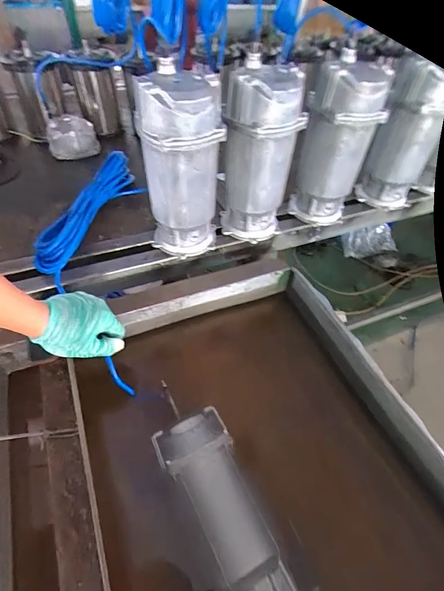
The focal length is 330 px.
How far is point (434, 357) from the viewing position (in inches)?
60.29

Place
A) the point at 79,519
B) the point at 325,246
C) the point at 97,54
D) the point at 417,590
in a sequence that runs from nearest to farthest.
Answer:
the point at 79,519
the point at 417,590
the point at 97,54
the point at 325,246

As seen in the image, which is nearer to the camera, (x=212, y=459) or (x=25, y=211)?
(x=212, y=459)

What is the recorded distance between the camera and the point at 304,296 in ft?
2.15

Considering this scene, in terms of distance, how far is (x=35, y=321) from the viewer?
0.42 m

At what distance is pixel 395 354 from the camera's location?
148.6cm

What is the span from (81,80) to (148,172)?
682 millimetres

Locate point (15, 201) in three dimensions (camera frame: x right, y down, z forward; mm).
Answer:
(-504, -230, 798)

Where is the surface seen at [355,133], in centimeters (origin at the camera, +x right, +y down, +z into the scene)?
(24.8, -30.1, 60.9)

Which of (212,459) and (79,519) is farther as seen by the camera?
(212,459)

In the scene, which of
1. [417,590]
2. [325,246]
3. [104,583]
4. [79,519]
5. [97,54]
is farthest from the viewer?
[325,246]

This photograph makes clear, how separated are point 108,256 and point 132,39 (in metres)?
0.51

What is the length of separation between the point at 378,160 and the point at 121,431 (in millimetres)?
799

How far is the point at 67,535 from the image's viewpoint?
0.36 meters

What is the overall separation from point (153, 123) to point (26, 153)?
676 millimetres

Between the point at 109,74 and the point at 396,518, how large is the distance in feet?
4.01

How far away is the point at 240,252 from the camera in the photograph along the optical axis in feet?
2.40

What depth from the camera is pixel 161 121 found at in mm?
473

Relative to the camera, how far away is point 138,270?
2.134 feet

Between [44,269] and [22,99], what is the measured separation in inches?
30.81

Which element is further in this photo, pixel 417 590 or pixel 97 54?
pixel 97 54

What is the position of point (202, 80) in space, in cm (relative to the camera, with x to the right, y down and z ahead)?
(-2.9, -31.8, 48.3)

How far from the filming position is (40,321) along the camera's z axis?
427mm
